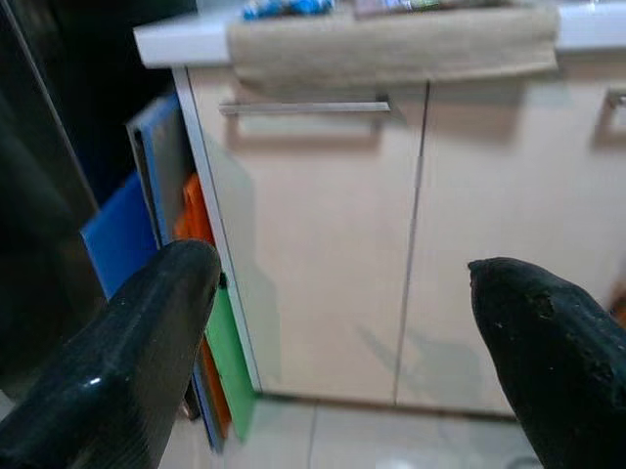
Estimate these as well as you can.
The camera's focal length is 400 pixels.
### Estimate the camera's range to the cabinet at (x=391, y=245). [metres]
0.557

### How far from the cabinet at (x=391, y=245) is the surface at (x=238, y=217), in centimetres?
22.0

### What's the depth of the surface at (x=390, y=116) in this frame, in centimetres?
45.1

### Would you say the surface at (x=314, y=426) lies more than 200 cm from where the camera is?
No.

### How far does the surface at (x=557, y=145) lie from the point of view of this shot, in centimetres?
44.1

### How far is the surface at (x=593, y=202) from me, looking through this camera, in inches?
18.7

